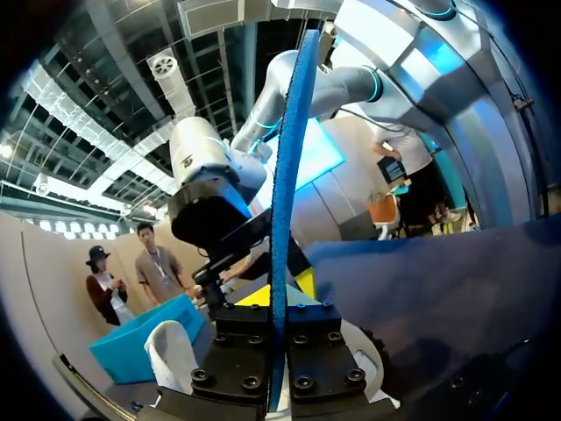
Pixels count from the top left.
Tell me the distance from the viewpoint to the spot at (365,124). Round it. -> 256 cm.
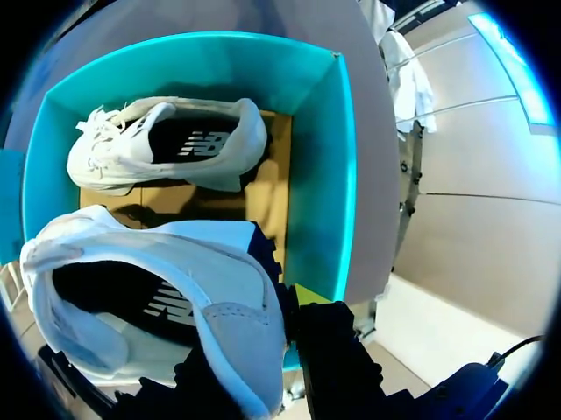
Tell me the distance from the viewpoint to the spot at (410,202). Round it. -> 128 cm.
